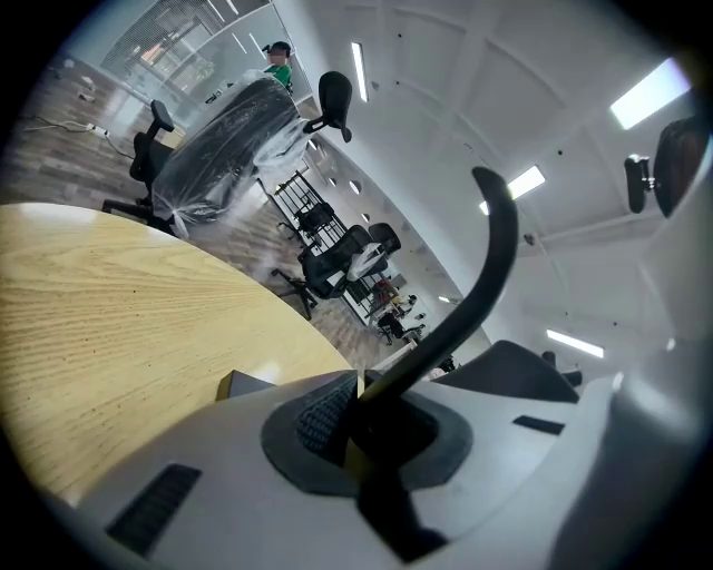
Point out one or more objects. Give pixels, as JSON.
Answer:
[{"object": "curved black bar", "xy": [490, 267]}]

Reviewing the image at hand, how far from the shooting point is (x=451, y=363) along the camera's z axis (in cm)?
415.4

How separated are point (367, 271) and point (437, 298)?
5.187m

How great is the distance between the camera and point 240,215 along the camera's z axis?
1.972m

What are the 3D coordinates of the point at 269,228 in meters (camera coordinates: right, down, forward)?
(-1.565, -1.018, 2.639)

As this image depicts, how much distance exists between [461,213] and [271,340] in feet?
14.791

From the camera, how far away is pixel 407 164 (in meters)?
3.543

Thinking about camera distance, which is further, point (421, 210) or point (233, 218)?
point (421, 210)

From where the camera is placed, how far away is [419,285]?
5.932m

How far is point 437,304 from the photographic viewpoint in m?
5.906

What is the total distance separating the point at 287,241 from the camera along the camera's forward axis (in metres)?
3.113

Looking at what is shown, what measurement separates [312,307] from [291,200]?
3622mm

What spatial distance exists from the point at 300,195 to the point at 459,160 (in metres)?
4.060

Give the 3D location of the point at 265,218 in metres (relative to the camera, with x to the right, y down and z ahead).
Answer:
(-1.750, -1.286, 2.794)

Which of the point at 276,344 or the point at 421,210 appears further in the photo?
the point at 421,210

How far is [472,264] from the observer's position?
3.536 metres

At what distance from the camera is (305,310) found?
73.76 inches

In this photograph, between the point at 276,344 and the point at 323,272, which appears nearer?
the point at 276,344
